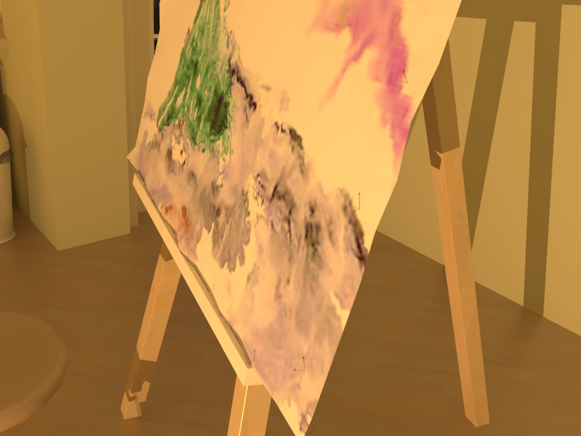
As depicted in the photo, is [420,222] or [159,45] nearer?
[159,45]

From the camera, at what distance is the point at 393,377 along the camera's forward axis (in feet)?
6.63

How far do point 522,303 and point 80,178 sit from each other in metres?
1.92

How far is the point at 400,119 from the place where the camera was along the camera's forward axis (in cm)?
63

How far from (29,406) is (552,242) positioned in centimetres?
197

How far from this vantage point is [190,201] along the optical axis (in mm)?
1172

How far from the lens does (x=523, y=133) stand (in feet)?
7.67

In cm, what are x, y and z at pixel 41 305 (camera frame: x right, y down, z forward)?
(-93, 32, 223)

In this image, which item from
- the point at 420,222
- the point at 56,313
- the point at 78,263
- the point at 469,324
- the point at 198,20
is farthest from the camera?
the point at 420,222

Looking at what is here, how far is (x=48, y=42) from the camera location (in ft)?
7.42

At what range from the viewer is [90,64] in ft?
7.87

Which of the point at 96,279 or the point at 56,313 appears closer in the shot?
the point at 56,313

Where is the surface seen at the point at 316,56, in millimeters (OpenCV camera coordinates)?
(34, -215, 802)

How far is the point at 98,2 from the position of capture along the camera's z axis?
2.33 m

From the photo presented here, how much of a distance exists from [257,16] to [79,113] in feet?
5.51

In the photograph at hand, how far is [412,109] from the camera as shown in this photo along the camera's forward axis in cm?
61

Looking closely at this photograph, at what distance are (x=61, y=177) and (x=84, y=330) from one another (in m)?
0.73

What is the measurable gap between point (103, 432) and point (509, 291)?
1693 millimetres

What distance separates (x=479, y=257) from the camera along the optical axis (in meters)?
2.62

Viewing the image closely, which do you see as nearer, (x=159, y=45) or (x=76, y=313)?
(x=159, y=45)

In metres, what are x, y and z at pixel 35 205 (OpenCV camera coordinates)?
(-1.18, -0.06, 2.75)

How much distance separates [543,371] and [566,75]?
1.05 metres

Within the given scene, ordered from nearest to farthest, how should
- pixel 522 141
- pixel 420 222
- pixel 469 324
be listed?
pixel 469 324
pixel 522 141
pixel 420 222
